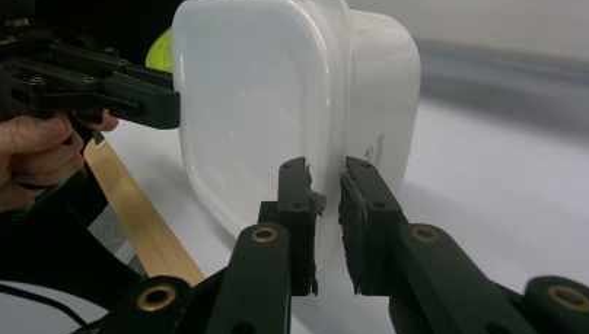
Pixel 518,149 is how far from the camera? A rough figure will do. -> Estimated at 0.18 m.
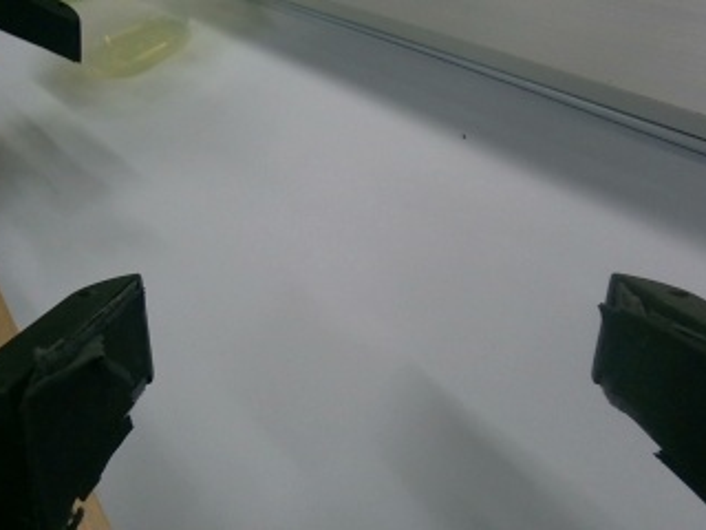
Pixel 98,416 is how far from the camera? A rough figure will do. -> Estimated at 0.07 m.
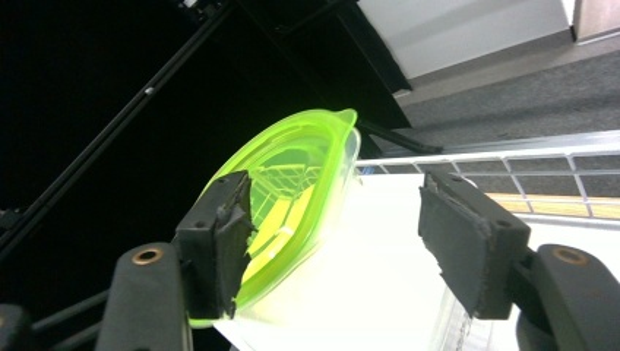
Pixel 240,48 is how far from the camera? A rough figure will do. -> Estimated at 1.22 m.
